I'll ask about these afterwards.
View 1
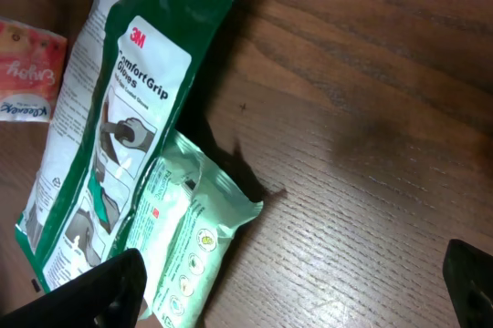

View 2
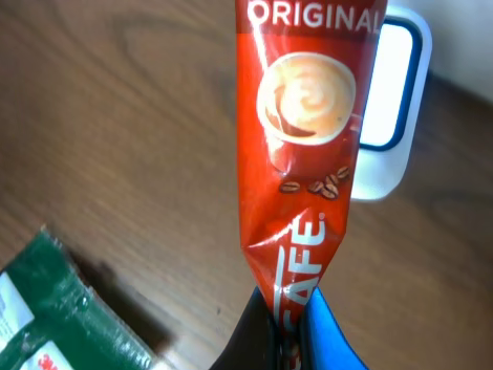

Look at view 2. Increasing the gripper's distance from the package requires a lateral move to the right.
